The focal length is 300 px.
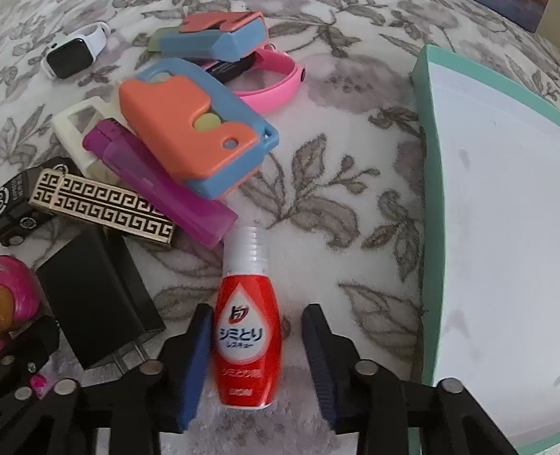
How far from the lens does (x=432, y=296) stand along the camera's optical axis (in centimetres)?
11.1

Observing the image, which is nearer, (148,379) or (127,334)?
(148,379)

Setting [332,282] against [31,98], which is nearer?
[332,282]

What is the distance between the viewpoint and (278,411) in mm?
112

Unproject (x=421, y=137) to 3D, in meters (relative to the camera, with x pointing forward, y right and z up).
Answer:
(0.159, 0.086, 0.054)

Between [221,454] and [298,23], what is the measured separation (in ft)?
0.914

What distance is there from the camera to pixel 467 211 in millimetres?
142

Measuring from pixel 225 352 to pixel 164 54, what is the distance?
17.9 centimetres

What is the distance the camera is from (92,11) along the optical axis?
21.3cm

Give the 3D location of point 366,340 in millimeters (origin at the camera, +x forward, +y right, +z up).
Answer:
(123, 40, -51)

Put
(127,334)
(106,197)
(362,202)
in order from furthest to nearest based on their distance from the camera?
(362,202), (106,197), (127,334)

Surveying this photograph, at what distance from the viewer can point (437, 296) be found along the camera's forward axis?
10.5 cm

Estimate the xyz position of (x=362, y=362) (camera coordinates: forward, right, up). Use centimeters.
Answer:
(7.7, 2.5, -3.9)

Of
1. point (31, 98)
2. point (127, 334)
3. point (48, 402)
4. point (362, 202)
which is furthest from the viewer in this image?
point (31, 98)

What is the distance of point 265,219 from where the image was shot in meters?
0.140

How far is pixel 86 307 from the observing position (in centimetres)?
9.7

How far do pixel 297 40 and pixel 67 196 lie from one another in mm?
180

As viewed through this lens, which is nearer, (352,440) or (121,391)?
(121,391)

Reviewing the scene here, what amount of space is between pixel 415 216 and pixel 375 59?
119 mm

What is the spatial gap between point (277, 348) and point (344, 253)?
0.175 feet

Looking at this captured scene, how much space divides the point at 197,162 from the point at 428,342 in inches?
4.39

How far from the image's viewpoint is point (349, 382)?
71 millimetres

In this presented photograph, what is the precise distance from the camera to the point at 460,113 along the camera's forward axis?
164 mm
